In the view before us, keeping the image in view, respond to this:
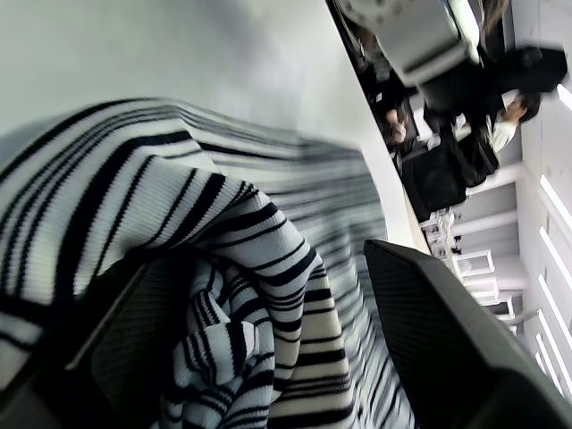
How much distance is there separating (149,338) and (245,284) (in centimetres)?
3.2

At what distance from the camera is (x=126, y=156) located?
0.240ft

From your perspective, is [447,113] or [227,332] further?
[447,113]

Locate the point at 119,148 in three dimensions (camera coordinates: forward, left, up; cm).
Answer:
(7.4, 4.5, 2.2)

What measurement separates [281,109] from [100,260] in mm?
199

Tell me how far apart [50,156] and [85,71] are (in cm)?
5.4

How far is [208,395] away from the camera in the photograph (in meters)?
0.076

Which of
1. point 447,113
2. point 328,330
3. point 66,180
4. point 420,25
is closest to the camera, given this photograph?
point 66,180

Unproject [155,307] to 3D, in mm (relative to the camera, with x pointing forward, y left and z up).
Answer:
(72, 34, -20)

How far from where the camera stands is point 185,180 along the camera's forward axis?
7.5 cm

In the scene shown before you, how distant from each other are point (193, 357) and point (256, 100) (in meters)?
0.179

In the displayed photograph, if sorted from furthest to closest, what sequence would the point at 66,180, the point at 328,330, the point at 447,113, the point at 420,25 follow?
the point at 447,113 > the point at 420,25 > the point at 328,330 > the point at 66,180

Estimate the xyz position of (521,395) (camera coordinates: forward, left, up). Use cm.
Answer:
(4.6, -4.1, -2.9)

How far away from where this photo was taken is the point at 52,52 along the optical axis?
0.091 metres

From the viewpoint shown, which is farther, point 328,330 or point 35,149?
point 328,330

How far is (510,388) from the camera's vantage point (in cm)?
4.7

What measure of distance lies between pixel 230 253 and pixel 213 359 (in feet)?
0.104

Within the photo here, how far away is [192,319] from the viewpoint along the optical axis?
80 millimetres

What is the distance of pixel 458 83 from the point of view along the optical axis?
236mm

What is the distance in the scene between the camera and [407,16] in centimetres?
19.0

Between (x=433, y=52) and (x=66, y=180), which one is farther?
(x=433, y=52)

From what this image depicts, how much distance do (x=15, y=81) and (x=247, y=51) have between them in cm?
16.6

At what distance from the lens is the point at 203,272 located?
8.8cm
